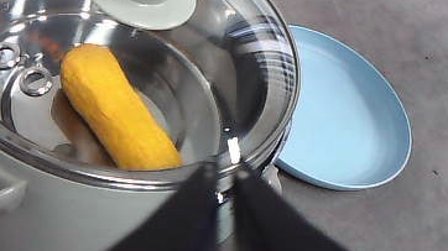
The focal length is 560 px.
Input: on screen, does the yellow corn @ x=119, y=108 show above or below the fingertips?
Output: In the 2D image, the yellow corn @ x=119, y=108 is above the fingertips.
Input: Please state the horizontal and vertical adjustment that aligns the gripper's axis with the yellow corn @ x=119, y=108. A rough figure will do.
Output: Move 7cm to the left and 9cm down.
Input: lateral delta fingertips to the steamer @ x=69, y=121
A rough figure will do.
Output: That's 11cm to the left.
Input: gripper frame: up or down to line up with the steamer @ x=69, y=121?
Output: Shift down.
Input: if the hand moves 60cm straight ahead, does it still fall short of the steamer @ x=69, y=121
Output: no
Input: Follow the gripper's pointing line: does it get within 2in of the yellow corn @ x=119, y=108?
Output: no
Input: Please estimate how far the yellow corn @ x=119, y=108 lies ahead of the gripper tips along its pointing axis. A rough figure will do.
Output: Around 22cm forward.
